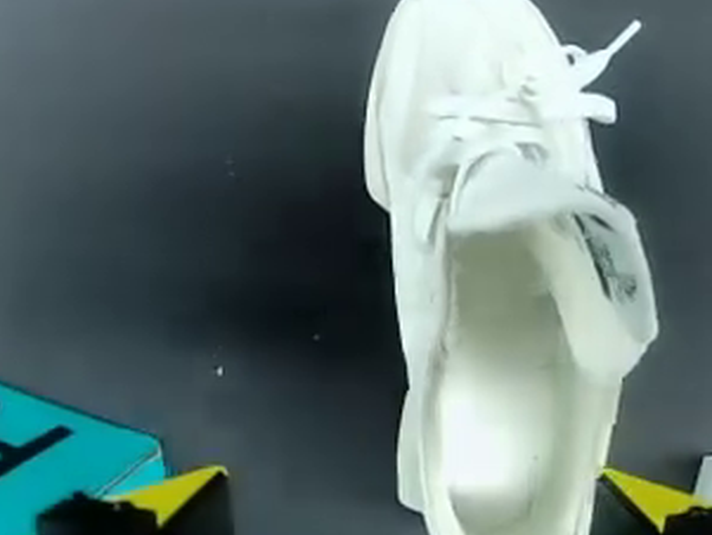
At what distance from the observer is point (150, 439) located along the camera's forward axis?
0.272m

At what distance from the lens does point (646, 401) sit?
0.800 ft

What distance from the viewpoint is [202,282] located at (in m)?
0.267

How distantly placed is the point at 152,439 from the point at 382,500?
5.60 inches

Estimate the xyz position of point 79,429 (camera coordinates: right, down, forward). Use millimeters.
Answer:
(-169, 93, 256)

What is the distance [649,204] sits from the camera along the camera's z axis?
241 millimetres

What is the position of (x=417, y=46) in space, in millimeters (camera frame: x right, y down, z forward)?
(24, -93, 193)

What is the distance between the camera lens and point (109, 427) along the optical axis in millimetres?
271

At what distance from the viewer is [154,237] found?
10.58 inches

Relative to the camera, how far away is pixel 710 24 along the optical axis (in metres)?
0.233

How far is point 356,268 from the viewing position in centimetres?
25.8

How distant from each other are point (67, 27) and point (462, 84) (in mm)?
277

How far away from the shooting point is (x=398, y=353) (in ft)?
0.844

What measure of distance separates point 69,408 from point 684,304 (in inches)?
15.22

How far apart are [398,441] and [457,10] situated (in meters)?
0.214

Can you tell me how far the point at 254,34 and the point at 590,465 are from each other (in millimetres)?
276

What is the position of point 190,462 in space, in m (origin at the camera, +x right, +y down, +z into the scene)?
(-0.102, 0.115, 0.272)

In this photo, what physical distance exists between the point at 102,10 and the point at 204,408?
10.47 inches
